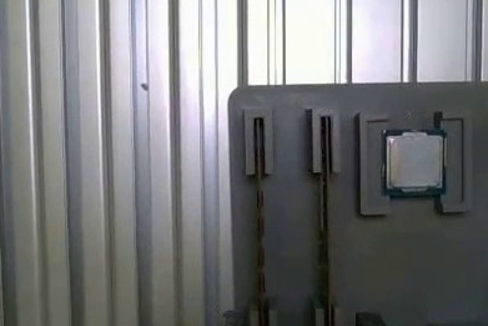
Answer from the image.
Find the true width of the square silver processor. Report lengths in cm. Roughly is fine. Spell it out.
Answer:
three centimetres
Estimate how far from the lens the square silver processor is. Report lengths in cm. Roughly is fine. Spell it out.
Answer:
twenty-eight centimetres
